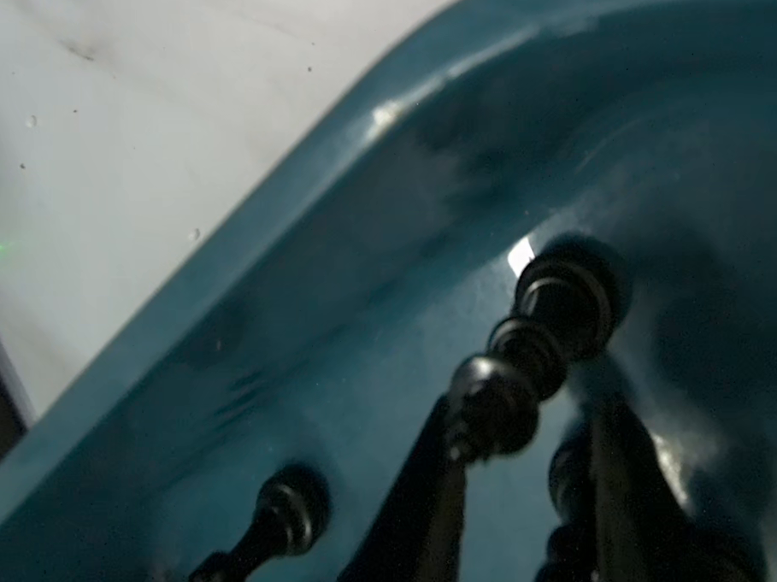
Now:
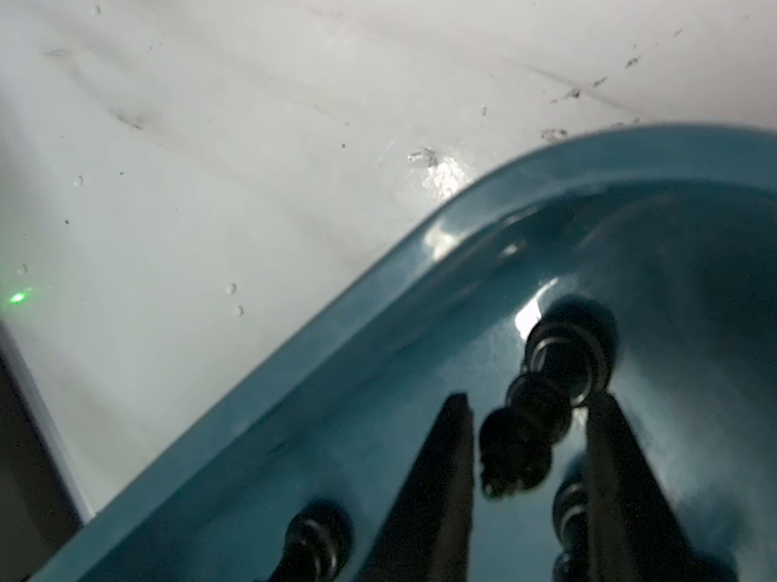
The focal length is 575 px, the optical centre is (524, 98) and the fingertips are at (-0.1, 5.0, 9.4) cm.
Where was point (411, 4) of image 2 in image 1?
out of view
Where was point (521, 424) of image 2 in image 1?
[506, 379]
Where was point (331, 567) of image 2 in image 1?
[305, 535]
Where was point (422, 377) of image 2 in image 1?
[401, 328]
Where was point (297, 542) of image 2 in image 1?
[268, 509]
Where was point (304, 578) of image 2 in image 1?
[275, 548]
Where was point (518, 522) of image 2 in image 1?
[510, 487]
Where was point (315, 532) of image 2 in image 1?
[288, 499]
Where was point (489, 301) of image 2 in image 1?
[473, 237]
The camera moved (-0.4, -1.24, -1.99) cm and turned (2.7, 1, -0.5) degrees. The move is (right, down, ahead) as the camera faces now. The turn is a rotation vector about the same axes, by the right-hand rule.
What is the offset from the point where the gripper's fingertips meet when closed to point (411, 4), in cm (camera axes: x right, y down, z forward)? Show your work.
Match in image 1: out of view, so can't triangulate
Estimated depth ≈ 14.4 cm
Right of the camera ≈ -2.8 cm
Down from the camera ≈ -2.2 cm
Offset = (right, down, depth) - fingertips = (-2.8, -2.2, 14.4) - (-0.1, 5.0, 9.4) = (-2.7, -7.2, 5.0) cm
Between the fingers? no
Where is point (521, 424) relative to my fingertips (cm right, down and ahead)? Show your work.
Match in image 1: (506, 379)
Lens distortion: small
Without the rotation = (506, 379) rotated by (-2.7, -1, 0.5) degrees = (493, 413)
Disparity in x = 493 - 521 = -28 px
Pixels from centre = 493 - 524 = -31 px
Depth = (focal length × move right - pixels from centre × move ahead) / disparity = (575 × (-0.4) - (-31) × (-1.99)) / (-28) = (-230 - 61.69) / (-28) = -291.69 / (-28) = 10.4 cm
Right of the camera ≈ 0.0 cm
Down from the camera ≈ 5.5 cm
Offset = (right, down, depth) - fingertips = (0.0, 5.5, 10.4) - (-0.1, 5.0, 9.4) = (0.1, 0.5, 1.0) cm
Between the fingers? maybe
